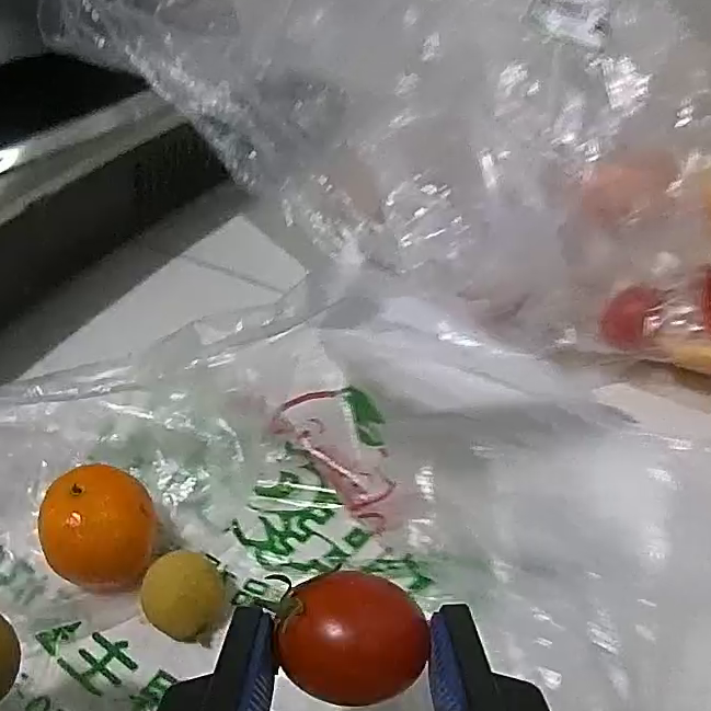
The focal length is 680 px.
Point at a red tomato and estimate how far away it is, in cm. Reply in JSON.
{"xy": [352, 638], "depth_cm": 10.9}
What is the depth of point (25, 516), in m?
0.234
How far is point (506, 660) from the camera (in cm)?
18.0
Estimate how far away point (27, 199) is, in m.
0.268
